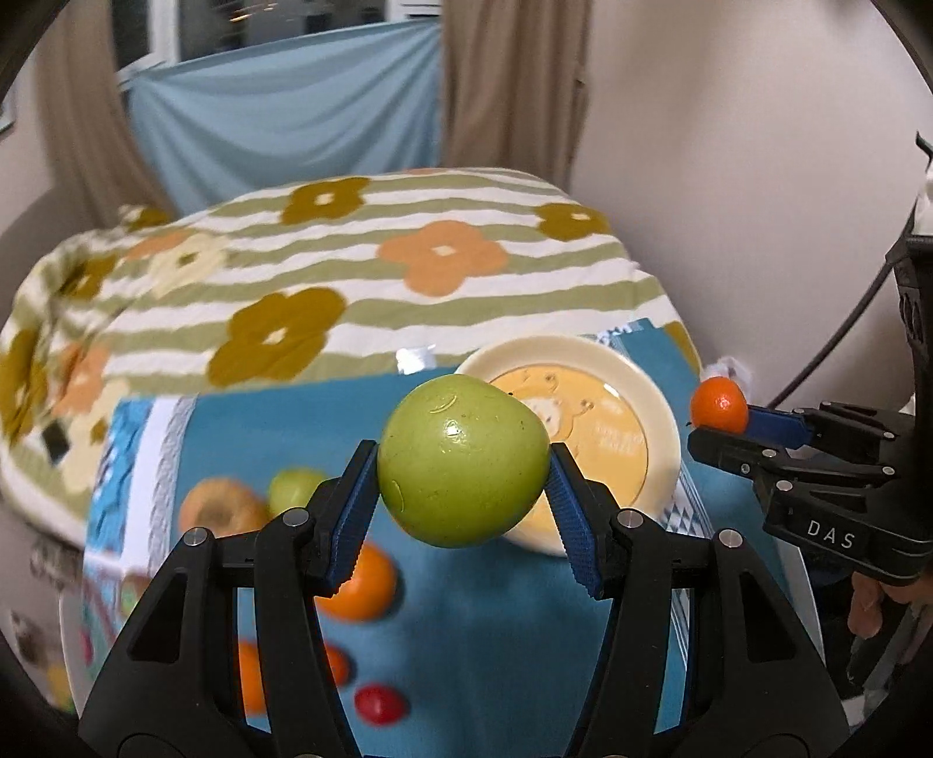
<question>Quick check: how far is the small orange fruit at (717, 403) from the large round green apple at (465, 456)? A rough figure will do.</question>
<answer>Approx. 13 cm</answer>
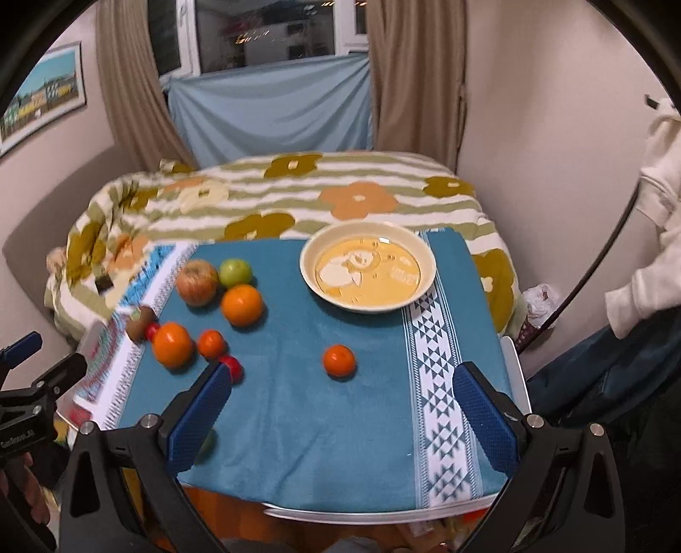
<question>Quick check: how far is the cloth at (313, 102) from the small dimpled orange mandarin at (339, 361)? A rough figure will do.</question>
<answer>Approx. 156 cm</answer>
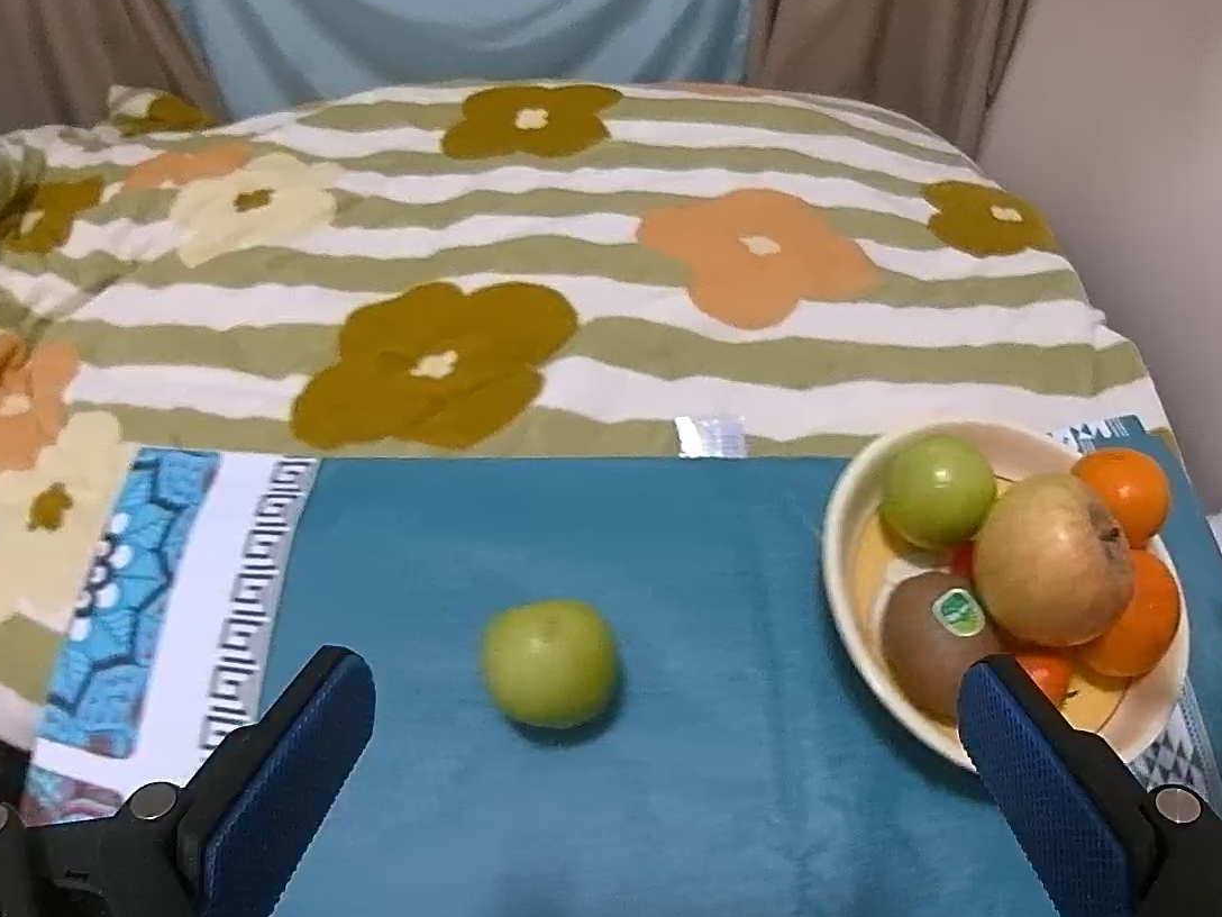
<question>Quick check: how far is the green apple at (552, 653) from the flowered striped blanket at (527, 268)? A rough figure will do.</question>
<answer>Approx. 59 cm</answer>
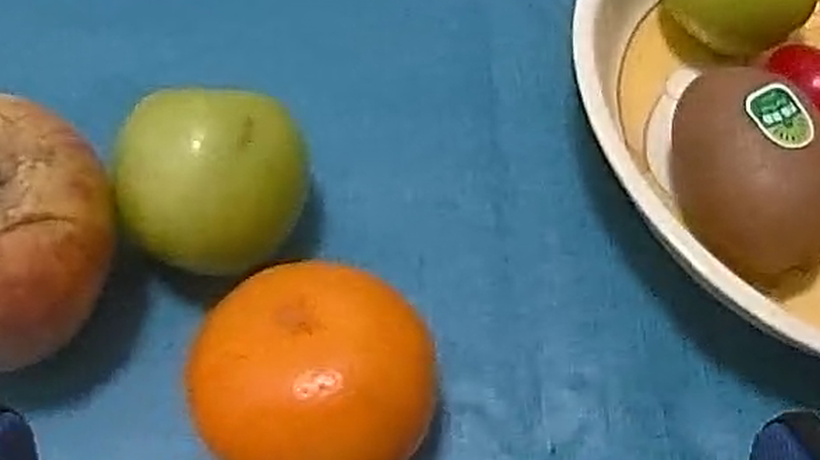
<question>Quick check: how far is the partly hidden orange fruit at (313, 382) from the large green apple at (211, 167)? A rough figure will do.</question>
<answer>Approx. 6 cm</answer>
